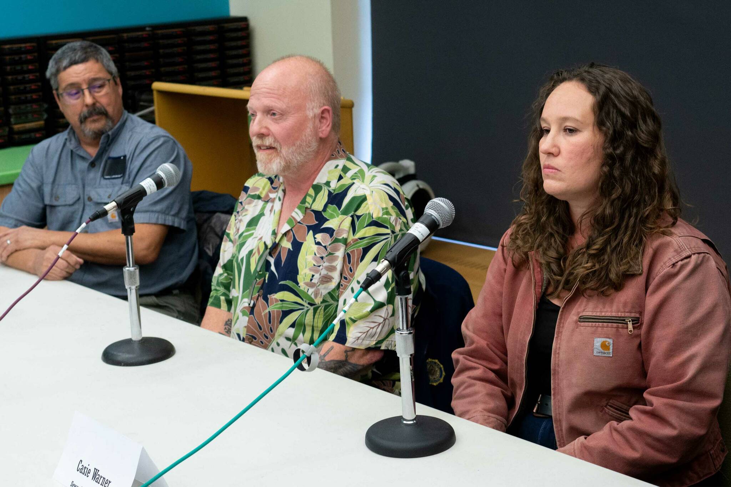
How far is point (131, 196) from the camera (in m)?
1.485
